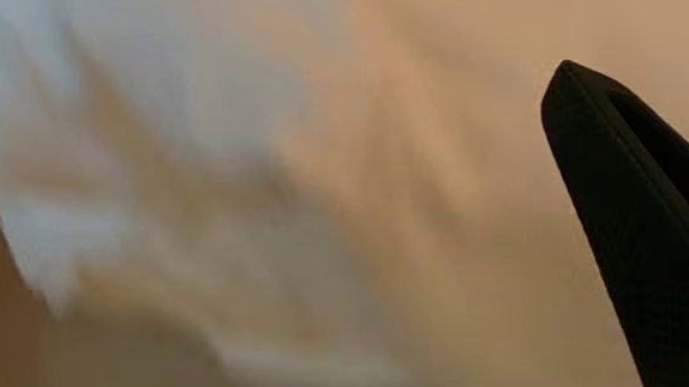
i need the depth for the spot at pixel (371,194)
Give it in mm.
Approximately 394 mm
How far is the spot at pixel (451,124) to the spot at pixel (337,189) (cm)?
Approximately 6.3 cm
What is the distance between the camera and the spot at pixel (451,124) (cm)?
Approximately 38.9 cm
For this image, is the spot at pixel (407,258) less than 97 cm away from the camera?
Yes
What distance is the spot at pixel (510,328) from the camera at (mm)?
Approximately 409 mm
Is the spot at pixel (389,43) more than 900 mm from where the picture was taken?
No
